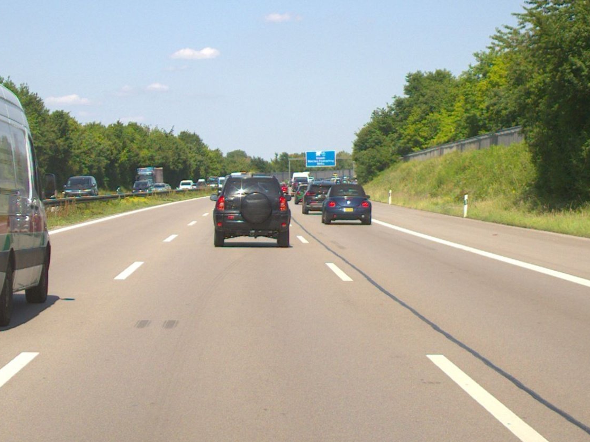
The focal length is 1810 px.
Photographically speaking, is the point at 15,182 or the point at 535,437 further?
the point at 15,182

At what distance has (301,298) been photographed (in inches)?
915

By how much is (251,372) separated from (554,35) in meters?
55.9

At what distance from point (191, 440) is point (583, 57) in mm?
59445

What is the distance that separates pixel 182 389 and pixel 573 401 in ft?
9.14

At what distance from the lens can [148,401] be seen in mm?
12431

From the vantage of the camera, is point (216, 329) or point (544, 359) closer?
point (544, 359)

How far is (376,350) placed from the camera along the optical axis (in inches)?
658

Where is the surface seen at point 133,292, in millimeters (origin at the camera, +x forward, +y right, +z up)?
(24373, -2182, -950)

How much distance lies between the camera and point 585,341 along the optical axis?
1764 cm

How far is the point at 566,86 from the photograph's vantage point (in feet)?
228

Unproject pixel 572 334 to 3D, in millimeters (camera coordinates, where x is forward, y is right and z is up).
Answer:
(18400, 2799, -1139)

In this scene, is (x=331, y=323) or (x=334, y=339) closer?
(x=334, y=339)

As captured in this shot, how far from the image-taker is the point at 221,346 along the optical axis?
16.6 metres

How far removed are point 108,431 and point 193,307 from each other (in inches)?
413

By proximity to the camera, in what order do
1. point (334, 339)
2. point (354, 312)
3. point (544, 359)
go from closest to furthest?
point (544, 359)
point (334, 339)
point (354, 312)

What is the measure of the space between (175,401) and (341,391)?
51.9 inches

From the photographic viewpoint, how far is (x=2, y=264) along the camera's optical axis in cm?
1744

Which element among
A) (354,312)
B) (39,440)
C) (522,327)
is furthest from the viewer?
(354,312)

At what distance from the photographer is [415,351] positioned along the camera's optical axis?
16.2 m

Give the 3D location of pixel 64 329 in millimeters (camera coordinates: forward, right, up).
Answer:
(18360, -2335, -1089)

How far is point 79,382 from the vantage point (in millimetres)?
13535

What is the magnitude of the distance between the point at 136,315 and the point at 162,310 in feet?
2.75
